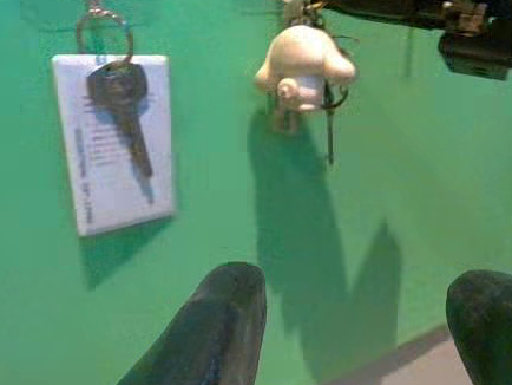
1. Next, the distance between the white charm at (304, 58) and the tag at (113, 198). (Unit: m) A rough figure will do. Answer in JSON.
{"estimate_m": 0.11}
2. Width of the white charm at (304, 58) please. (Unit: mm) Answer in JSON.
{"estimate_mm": 37}
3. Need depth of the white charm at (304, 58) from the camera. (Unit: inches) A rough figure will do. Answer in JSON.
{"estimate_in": 8}
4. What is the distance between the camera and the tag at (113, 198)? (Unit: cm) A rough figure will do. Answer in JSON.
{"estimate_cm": 23}
